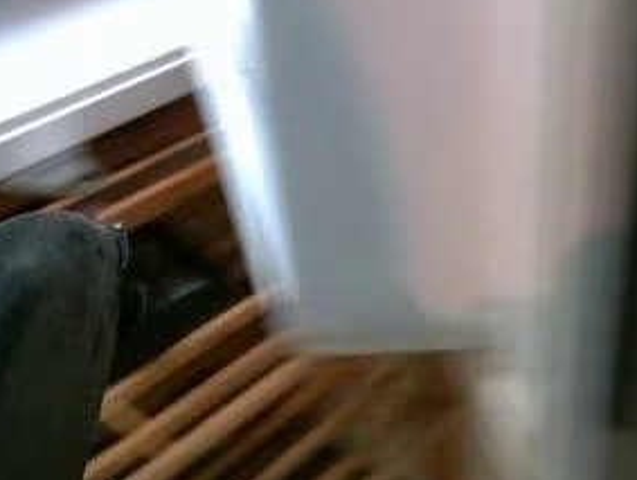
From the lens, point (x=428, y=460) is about 83 cm away.
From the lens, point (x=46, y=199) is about 50 cm away.
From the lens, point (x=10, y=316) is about 7 cm away.
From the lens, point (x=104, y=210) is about 48 cm away.
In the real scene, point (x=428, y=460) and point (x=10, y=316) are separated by 79 cm, point to point.
